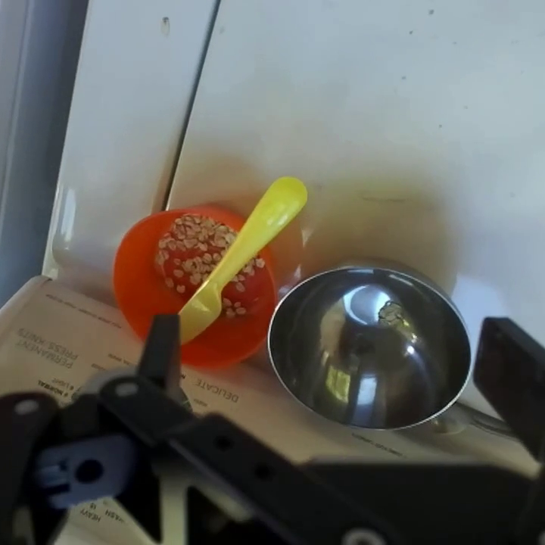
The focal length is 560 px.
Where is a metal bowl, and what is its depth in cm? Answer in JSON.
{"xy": [367, 331], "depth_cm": 37.5}
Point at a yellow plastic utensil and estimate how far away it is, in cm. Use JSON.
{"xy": [280, 205], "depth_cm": 32.2}
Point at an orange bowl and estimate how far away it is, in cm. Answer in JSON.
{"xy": [229, 341], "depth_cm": 40.7}
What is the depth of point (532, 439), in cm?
13.2
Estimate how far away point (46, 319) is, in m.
0.41
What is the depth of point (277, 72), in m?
0.35
